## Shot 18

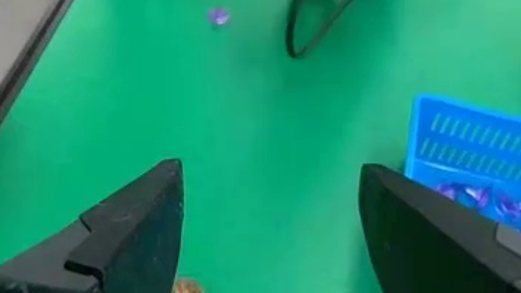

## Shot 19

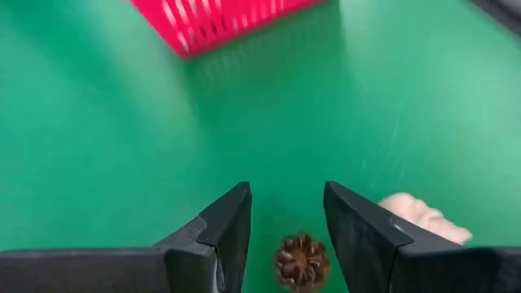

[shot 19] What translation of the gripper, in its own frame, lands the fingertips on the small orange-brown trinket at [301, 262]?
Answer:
right by 0.6 cm, down by 2.6 cm, back by 1.0 cm
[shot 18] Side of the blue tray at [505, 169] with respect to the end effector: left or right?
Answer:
right
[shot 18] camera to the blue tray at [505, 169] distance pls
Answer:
approximately 35.4 cm
